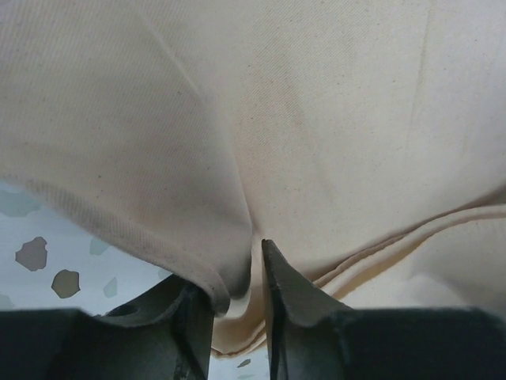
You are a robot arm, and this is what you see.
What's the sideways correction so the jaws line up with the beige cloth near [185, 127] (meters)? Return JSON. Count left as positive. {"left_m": 0.019}
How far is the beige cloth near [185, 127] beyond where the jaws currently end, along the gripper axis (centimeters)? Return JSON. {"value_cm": 1.5}
